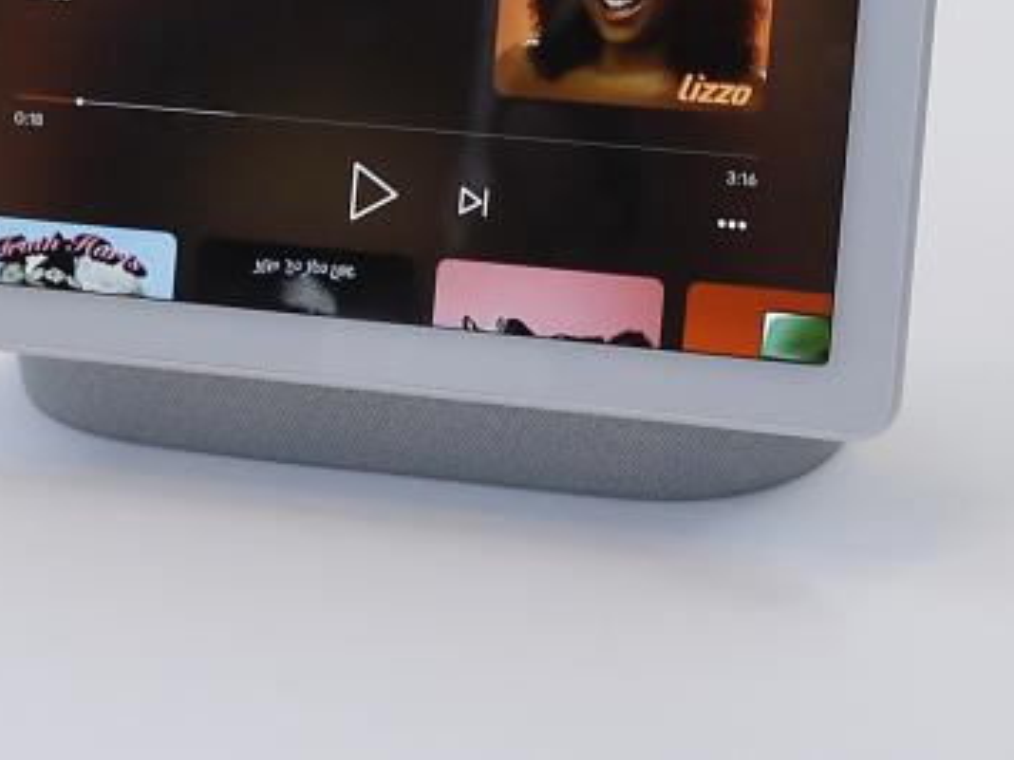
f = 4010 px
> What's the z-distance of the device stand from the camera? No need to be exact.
0.98 m
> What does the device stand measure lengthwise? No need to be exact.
0.20 m
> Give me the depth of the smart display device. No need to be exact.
0.96 m
